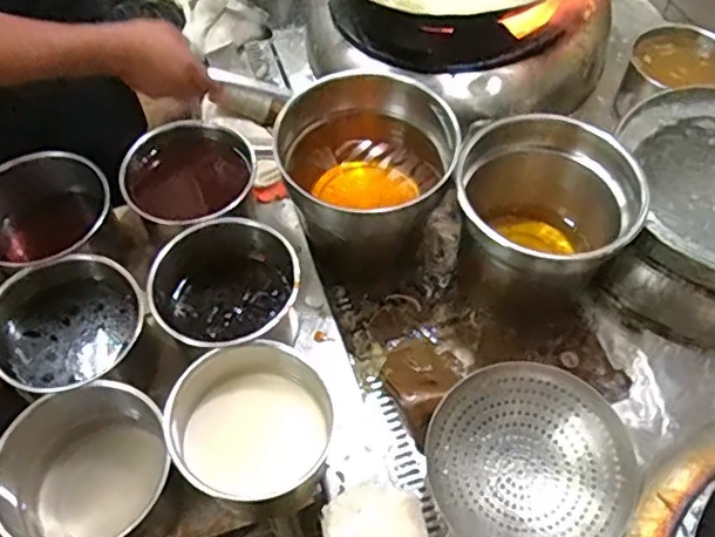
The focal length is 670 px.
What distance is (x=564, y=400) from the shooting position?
80.0 cm

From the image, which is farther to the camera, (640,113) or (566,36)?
(566,36)

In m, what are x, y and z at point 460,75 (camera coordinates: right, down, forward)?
(0.161, -0.302, 1.051)

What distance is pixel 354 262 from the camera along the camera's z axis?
906mm

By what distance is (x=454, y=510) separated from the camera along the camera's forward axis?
758mm

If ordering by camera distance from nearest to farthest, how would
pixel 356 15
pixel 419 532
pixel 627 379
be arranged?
pixel 419 532 < pixel 627 379 < pixel 356 15

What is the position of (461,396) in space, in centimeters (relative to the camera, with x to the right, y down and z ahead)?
(12.6, 15.6, 81.5)

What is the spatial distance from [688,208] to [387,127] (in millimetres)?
394

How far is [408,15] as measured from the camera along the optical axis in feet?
3.353

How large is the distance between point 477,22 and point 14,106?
673 mm

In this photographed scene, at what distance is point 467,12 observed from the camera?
1.014m

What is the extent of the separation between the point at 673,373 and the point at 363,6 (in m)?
0.705

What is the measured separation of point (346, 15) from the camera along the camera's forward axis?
3.586ft

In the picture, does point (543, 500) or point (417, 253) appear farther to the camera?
point (417, 253)

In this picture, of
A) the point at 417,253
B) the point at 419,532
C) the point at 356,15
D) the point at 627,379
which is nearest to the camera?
the point at 419,532

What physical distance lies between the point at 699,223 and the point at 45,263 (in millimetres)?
789

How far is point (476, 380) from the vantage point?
821 millimetres

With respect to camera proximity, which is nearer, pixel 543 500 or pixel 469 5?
pixel 543 500

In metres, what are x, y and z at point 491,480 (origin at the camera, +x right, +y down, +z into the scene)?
(0.161, 0.253, 0.802)

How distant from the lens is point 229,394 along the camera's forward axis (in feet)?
2.439

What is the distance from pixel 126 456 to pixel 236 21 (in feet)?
2.275

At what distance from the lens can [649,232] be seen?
860 millimetres

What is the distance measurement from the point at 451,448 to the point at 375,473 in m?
0.104
